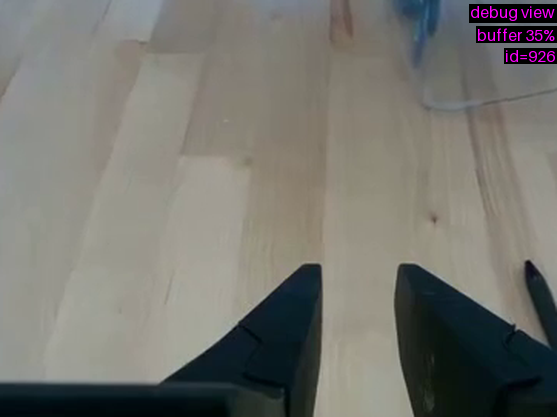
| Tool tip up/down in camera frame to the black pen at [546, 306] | Down |
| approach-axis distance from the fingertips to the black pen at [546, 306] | 5.1 inches |
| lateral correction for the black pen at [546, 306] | Right |
